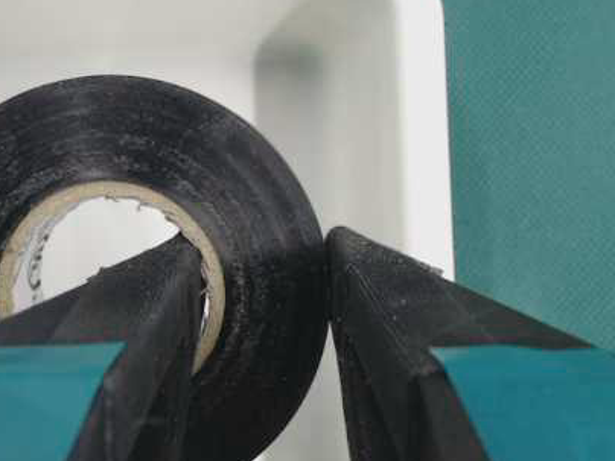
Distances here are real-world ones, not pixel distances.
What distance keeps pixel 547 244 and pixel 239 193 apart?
0.313 ft

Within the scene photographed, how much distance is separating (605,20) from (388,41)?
0.218 ft

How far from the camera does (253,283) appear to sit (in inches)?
6.10

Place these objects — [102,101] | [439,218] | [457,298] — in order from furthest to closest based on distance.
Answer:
[439,218] > [102,101] > [457,298]

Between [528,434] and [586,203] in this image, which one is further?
[586,203]

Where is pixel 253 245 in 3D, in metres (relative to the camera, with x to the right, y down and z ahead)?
(-0.009, 0.002, 0.155)

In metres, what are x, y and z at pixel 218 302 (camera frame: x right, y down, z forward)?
(-0.014, 0.011, 0.154)

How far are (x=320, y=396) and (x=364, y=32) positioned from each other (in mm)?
81

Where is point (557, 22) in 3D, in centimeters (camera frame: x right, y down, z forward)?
(5.8, -4.9, 22.9)

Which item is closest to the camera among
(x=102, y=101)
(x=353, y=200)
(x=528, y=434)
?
(x=528, y=434)

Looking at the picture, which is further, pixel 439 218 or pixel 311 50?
pixel 311 50

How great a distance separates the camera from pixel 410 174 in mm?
185

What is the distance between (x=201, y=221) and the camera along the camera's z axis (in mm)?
154

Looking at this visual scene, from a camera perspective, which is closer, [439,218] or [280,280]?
[280,280]

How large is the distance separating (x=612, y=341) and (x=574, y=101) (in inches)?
2.17

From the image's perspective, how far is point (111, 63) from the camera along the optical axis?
0.231m

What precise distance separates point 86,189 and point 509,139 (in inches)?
4.35

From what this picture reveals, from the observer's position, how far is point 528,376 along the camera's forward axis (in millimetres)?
86

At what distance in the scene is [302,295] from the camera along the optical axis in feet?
0.511

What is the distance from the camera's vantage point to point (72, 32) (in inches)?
8.74

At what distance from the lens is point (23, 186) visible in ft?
0.502

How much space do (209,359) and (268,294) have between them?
0.56 inches

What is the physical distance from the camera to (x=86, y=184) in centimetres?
15.4
